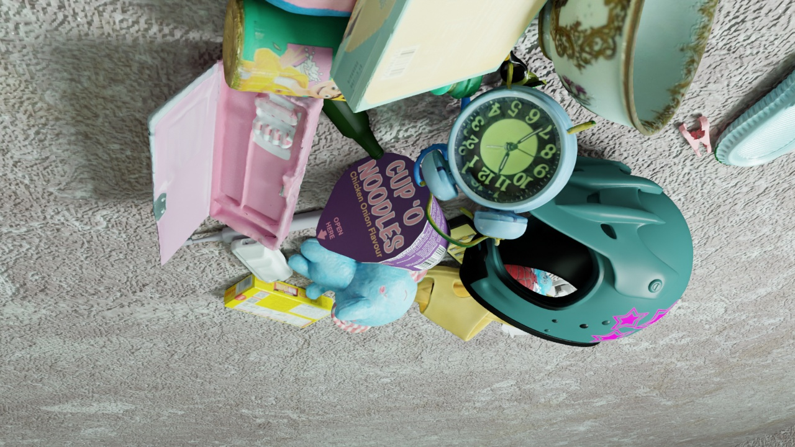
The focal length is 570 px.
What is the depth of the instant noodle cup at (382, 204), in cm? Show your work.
Edge pixels: (316, 226), (448, 226)
True size ≈ 15.0 cm
Size in pixels = 448 - 316 = 132 px
Distance from the camera = focal length × true size / size in pixels = 570 × 15.0 / 132 = 64.8 cm
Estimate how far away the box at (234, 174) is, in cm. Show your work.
Edge pixels: (321, 100), (161, 263)
True size ≈ 21.4 cm
Size in pixels = √((321 - 161)² + (263 - 100)²) = 228 px
Distance from the camera = focal length × true size / size in pixels = 570 × 21.4 / 228 = 53.5 cm
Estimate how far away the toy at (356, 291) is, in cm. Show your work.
Edge pixels: (288, 260), (414, 299)
True size ≈ 17.8 cm
Size in pixels = √((414 - 288)² + (299 - 260)²) = 132 px
Distance from the camera = focal length × true size / size in pixels = 570 × 17.8 / 132 = 76.9 cm
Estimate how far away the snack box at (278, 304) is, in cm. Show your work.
Edge pixels: (228, 287), (330, 315)
True size ≈ 15.9 cm
Size in pixels = √((330 - 228)² + (315 - 287)²) = 106 px
Distance from the camera = focal length × true size / size in pixels = 570 × 15.9 / 106 = 85.5 cm
